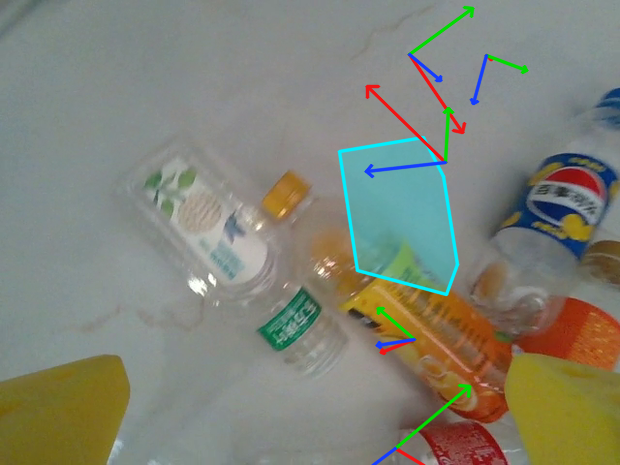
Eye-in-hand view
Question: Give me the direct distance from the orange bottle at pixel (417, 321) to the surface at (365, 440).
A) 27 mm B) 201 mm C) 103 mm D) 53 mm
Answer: C

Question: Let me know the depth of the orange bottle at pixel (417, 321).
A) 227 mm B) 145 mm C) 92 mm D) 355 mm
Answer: A

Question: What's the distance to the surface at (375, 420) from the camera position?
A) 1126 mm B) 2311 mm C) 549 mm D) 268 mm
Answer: D

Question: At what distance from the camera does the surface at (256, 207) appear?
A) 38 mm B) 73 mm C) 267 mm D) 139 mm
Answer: C

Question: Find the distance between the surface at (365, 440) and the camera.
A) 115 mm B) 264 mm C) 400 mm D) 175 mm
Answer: B

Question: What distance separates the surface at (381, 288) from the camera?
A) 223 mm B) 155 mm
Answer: A

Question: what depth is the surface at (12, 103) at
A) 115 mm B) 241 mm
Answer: B

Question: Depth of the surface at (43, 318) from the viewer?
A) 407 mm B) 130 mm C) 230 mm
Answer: C

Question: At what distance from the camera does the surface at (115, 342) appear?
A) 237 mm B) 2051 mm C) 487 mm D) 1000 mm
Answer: A

